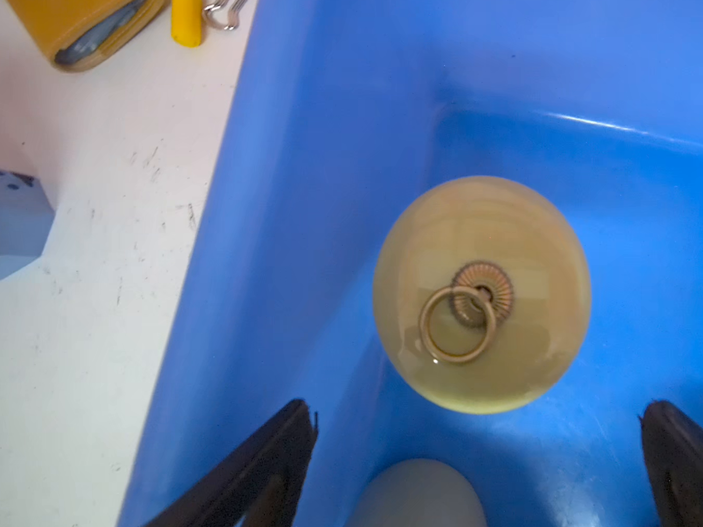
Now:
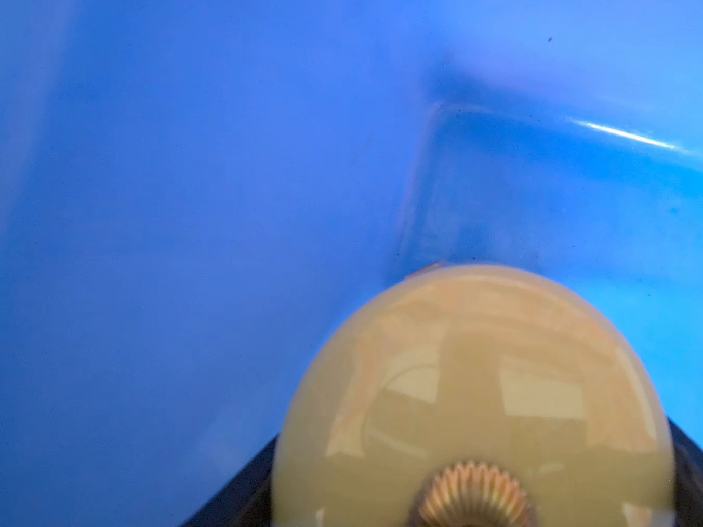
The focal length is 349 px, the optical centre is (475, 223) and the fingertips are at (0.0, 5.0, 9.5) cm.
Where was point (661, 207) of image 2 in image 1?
[606, 167]
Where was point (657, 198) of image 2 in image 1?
[602, 161]
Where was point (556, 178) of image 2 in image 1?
[527, 150]
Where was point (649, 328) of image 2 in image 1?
[611, 245]
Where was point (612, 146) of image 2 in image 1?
[566, 127]
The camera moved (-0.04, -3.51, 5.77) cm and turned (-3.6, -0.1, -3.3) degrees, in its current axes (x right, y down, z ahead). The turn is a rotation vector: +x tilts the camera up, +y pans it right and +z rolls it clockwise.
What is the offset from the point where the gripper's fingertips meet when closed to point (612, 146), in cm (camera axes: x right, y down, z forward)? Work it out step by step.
Same point in image 1: (566, 127)
Lens distortion: small, but non-square pixels can throw off triangulation
Depth by eye ≈ 15.9 cm
Right of the camera ≈ 6.2 cm
Down from the camera ≈ -3.3 cm
From the fingertips = (right, down, depth) − fingertips = (6.2, -3.3, 15.9) − (0.0, 5.0, 9.5) = (6.2, -8.3, 6.4) cm
If I closed now, would that point be between the fingertips? no
